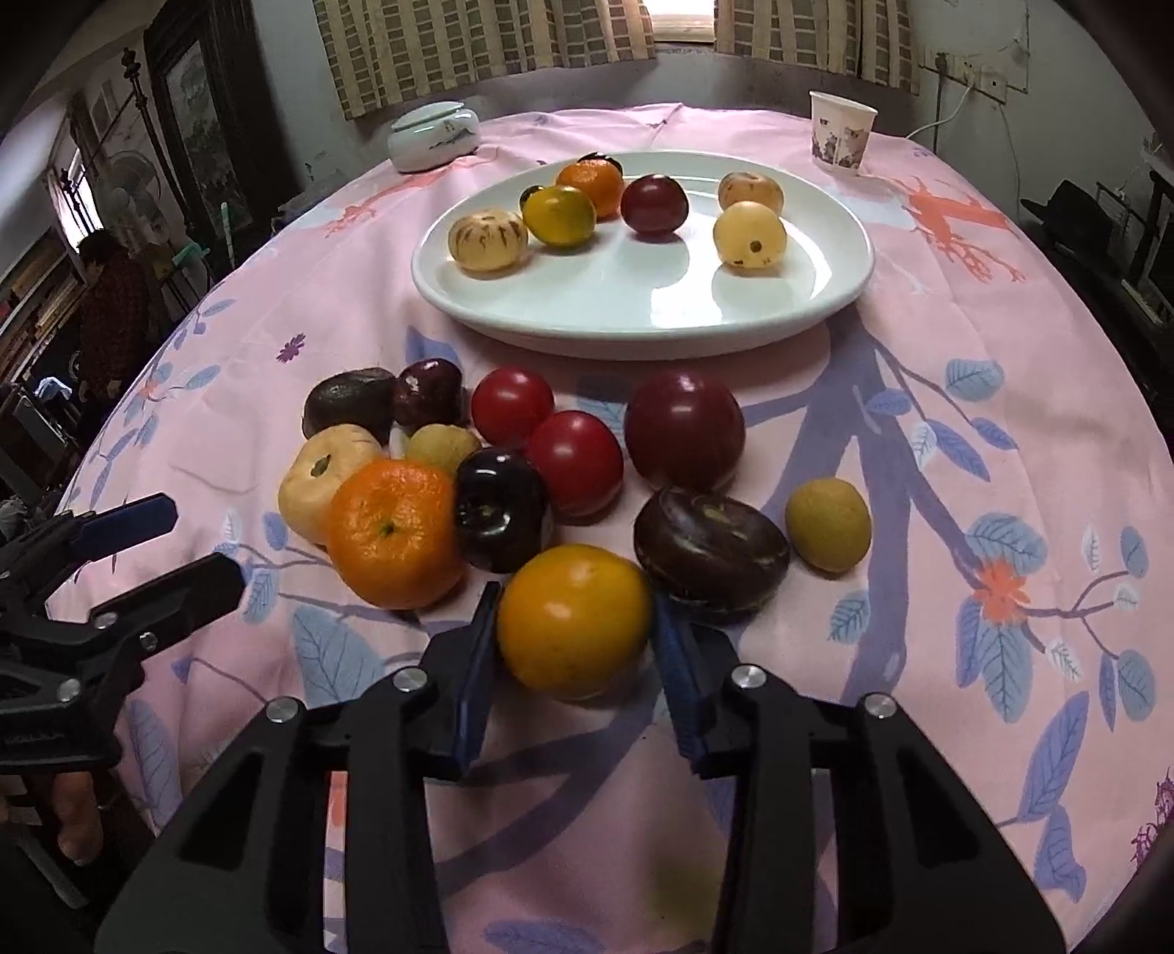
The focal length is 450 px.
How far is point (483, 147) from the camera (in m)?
0.487
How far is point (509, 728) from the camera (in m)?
0.108
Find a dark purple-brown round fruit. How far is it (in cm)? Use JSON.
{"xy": [682, 422], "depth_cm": 12.7}
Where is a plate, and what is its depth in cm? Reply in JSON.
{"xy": [621, 296], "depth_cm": 20.8}
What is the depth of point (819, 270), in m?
0.197
